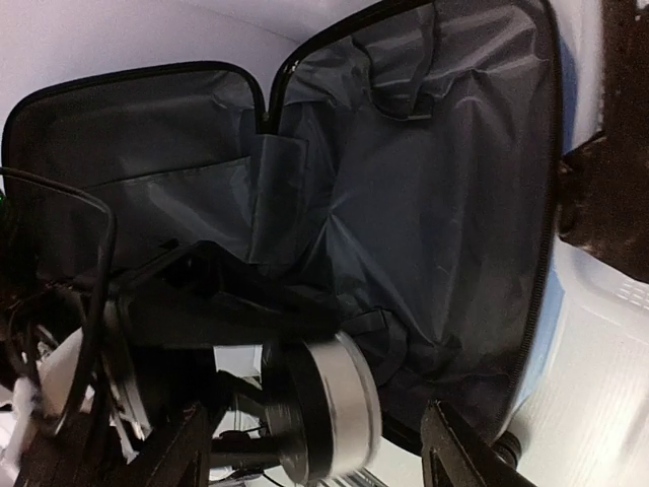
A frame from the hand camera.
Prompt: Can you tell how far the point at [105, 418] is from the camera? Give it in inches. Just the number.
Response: 4.6

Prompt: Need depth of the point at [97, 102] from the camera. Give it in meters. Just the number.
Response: 0.445

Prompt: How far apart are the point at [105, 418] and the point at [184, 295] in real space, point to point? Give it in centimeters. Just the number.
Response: 7.0

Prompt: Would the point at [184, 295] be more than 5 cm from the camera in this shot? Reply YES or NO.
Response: YES

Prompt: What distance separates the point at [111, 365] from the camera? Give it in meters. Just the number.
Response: 0.115

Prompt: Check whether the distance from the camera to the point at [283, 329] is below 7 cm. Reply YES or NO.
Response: NO

